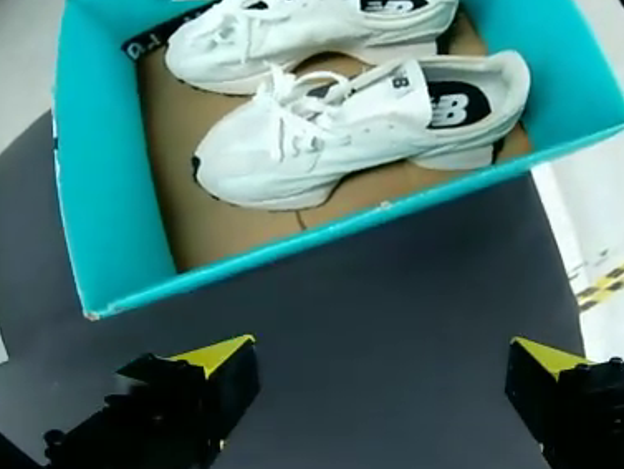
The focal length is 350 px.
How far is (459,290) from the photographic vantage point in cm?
32.0

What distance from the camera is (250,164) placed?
0.27 m

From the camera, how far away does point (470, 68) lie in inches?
9.50

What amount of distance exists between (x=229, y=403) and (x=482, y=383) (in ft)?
1.04

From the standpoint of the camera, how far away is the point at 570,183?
3.333ft

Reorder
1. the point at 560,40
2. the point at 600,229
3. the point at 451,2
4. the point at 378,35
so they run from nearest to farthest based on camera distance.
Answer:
1. the point at 560,40
2. the point at 451,2
3. the point at 378,35
4. the point at 600,229

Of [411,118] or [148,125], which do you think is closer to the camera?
[411,118]

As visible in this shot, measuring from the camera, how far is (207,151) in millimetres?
288

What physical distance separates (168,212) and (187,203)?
0.03m

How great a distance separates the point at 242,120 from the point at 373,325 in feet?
0.73

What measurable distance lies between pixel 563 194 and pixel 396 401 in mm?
1116

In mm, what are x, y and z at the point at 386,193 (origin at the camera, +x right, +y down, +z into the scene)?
(69, -39, 321)

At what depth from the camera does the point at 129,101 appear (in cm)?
32.5

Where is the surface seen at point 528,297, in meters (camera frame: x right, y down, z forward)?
(0.222, 0.069, 0.310)

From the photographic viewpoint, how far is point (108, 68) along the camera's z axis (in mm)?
287

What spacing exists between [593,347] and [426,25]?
54.95 inches

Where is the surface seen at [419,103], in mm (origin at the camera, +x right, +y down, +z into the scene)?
(68, -86, 211)

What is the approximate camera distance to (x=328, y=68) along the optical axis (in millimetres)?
333

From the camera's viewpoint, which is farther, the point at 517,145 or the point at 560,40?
the point at 517,145

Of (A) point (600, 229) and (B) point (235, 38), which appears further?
(A) point (600, 229)

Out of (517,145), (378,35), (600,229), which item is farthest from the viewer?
(600,229)

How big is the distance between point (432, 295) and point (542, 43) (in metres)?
0.26

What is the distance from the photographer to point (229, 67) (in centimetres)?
29.8
